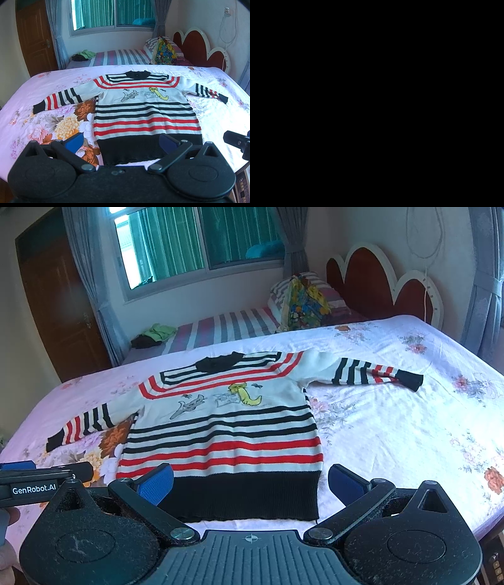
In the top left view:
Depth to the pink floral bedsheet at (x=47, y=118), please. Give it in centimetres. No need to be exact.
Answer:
approx. 43 centimetres
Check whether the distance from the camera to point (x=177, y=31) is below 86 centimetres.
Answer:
no
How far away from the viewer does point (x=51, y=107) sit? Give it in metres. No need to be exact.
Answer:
approx. 0.48 metres
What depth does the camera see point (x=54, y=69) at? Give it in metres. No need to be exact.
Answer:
approx. 2.01 metres
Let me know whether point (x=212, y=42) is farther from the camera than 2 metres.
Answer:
no
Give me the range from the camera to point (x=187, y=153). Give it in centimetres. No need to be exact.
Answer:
approx. 8 centimetres
